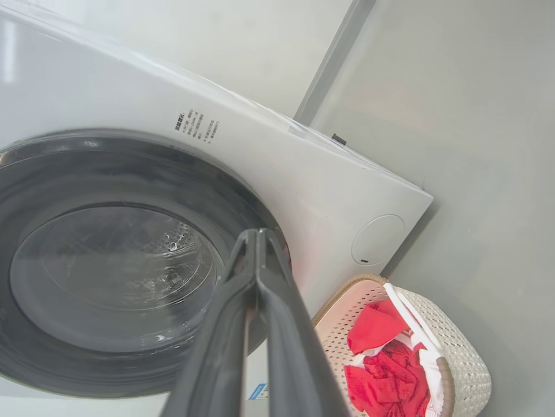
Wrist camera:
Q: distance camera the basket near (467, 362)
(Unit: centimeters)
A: 36.0
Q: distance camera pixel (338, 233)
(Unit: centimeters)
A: 50.2
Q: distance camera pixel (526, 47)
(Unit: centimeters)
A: 49.8
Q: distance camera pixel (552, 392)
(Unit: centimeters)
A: 32.4
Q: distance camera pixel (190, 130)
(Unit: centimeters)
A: 36.0
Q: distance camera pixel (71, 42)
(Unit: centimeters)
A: 29.3
